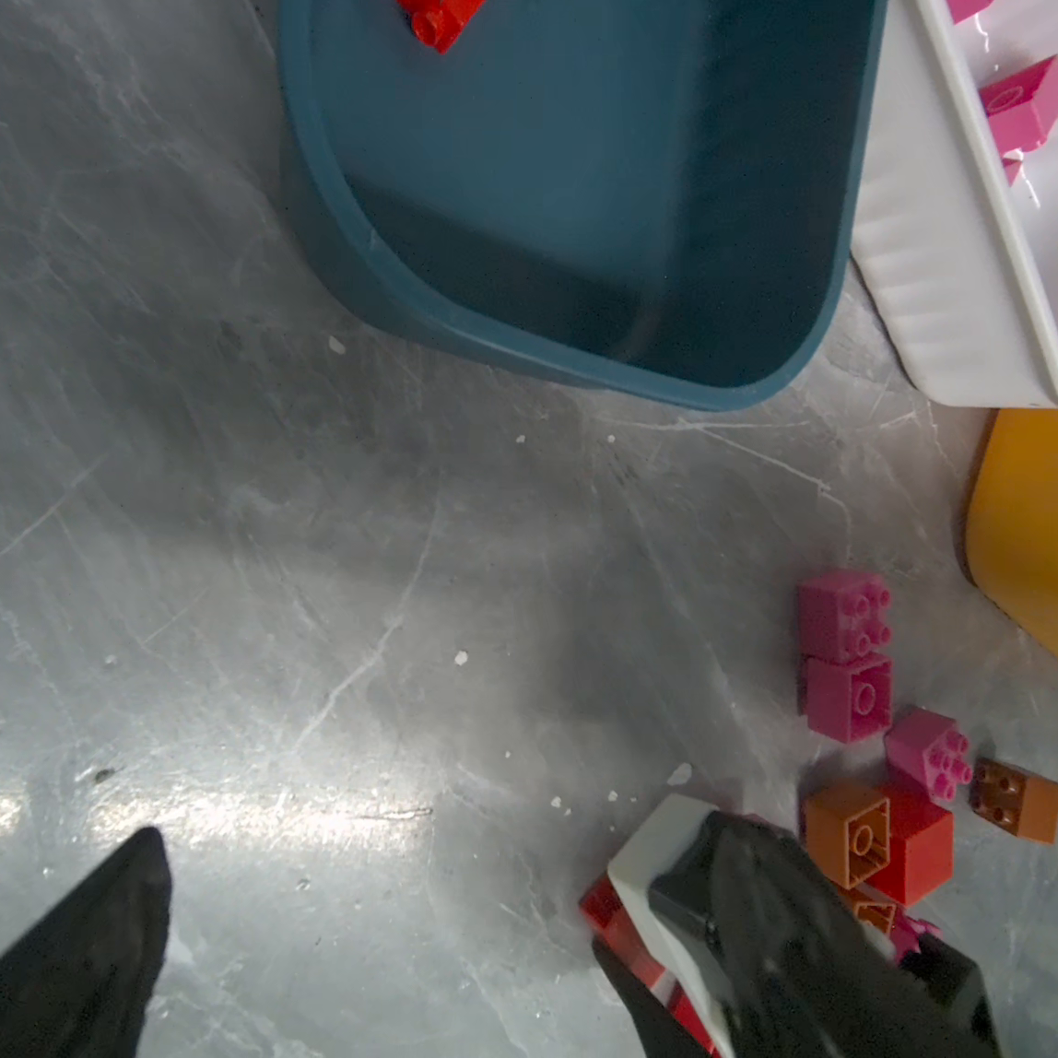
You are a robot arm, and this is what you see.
Q1. What's the grasp width for the small pink lego at (x=843, y=603)? Use centimetres.
A1. 3.6 cm

Q2. What's the range from the camera to the white container at (x=1028, y=284)? Use centimetres.
A2. 22.5 cm

Q3. distance the small pink lego at (x=843, y=603) and the pink brick at (x=843, y=687)
Use centimetres.
A3. 3.4 cm

Q4. Quick one: is the pink brick at (x=843, y=687) under 2 cm wide? Write 1 for yes and 0 for no.
A4. 0

